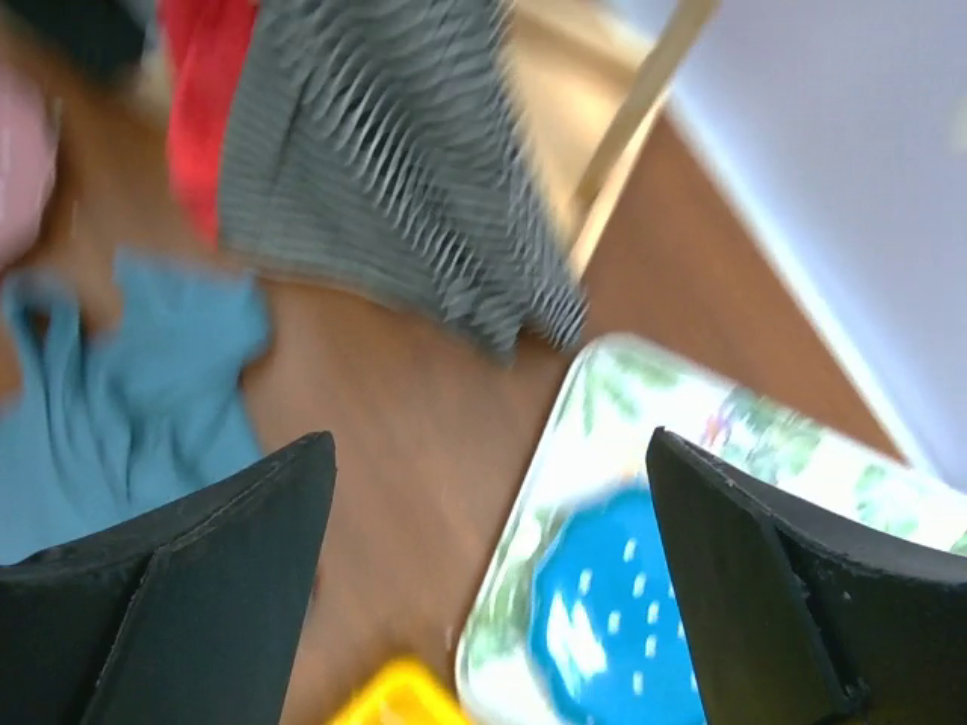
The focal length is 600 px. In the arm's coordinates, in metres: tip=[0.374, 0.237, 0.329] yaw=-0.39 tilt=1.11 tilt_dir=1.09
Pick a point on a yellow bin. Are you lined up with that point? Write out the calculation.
Yellow bin: pixel (404, 695)
Spot straight below the gripper: (424, 489)
Error right in the image: about -0.012 m
Error up in the image: about -0.130 m
Image right, in the arm's axes = (cos(yaw), sin(yaw)) = (cos(-0.39), sin(-0.39)) = (0.925, -0.380)
Image up, in the arm's axes = (-sin(yaw), cos(yaw)) = (0.380, 0.925)
Move = error right * image right + error up * image up = -0.012 * (0.925, -0.380) + (-0.130) * (0.380, 0.925) = (-0.060, -0.116) m
Target = tip + move = (0.374, 0.237) + (-0.060, -0.116) = (0.314, 0.121) m
Distance to move = sqrt((-0.060)^2 + (-0.116)^2) = 0.131 m
Lined up (within 0.02 m)? 0.131 >= 0.02, so no
